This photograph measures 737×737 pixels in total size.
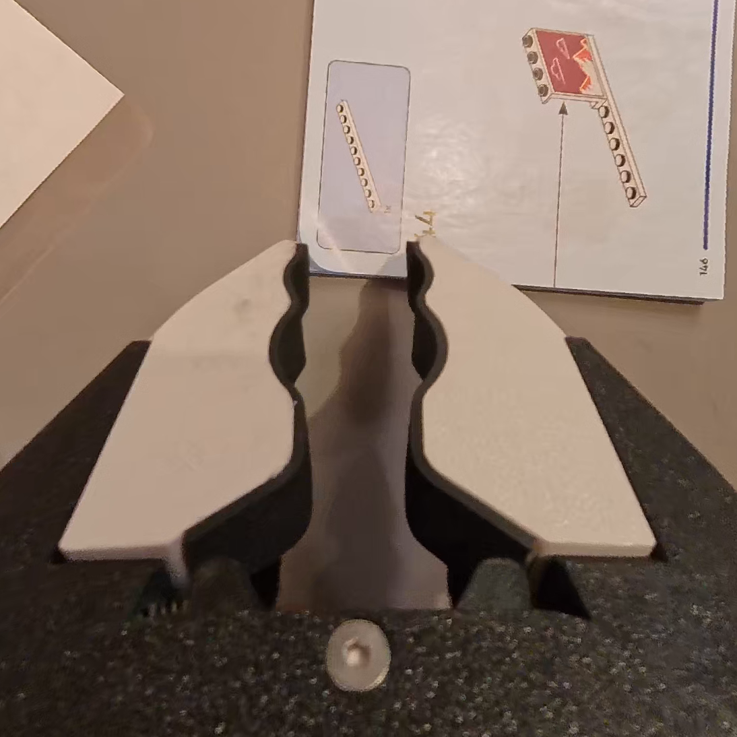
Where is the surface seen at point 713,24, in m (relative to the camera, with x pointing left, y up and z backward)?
(-0.105, 0.106, -0.151)

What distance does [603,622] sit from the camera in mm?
61

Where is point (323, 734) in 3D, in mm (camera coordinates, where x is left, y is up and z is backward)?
(4, -29, -50)

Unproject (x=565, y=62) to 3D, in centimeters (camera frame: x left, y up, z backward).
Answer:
(-5.9, 9.3, -14.9)

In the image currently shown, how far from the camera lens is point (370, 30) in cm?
14.3

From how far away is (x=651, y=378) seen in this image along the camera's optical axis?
0.169 m

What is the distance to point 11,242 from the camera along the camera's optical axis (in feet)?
0.478

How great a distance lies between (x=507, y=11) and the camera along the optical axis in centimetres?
14.6

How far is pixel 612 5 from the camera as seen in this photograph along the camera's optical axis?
0.148 metres

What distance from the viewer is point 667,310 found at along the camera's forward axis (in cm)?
16.7

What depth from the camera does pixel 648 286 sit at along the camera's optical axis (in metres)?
0.160

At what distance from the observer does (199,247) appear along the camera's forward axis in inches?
5.94
